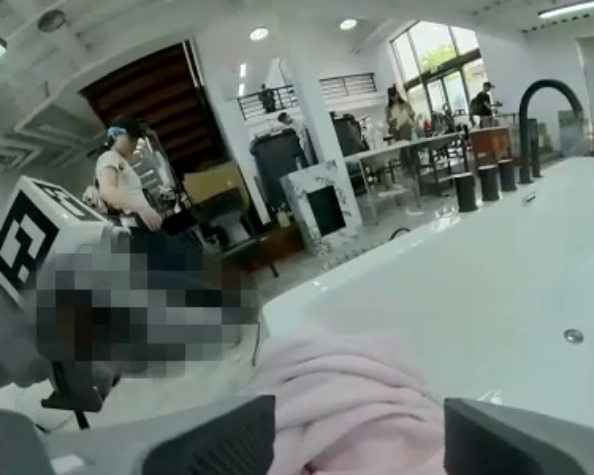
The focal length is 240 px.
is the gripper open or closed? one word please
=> open
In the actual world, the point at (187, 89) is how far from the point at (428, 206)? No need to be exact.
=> 11 feet.
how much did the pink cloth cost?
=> i can't tell what it cost from a photo.
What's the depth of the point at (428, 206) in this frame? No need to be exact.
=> 8 feet.
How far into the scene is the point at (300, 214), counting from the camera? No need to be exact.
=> 8 feet.
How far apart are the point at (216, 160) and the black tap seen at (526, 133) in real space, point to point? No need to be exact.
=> 11 feet.
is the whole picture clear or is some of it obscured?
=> no, a patch on the left is pixelated and the rest is a bit soft.
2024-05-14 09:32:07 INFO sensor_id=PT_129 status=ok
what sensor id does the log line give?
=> PT_129
